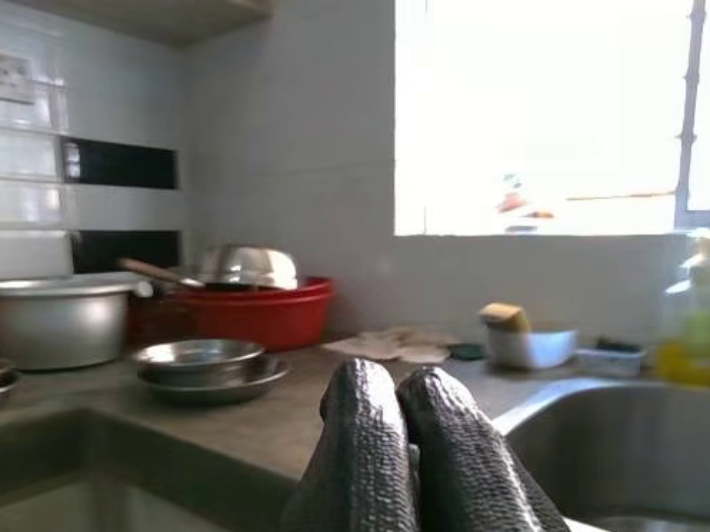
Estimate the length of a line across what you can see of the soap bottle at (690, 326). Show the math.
Physical size: about 18.9 cm
Opposite edges: (688, 383), (696, 232)
Apparent size = sqrt((696 - 688)^2 + (383 - 232)^2) = 151 px
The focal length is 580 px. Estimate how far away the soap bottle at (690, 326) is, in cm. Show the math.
Depth = focal length * physical size / apparent size = 580 * 18.9 / 151 = 72.6 cm
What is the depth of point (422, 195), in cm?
109.4
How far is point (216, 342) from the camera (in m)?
0.805
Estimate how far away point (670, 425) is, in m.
0.729
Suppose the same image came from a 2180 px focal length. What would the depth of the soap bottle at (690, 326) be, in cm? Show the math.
Depth = focal length * physical size / apparent size = 2180 * 18.9 / 151 = 272.9 cm
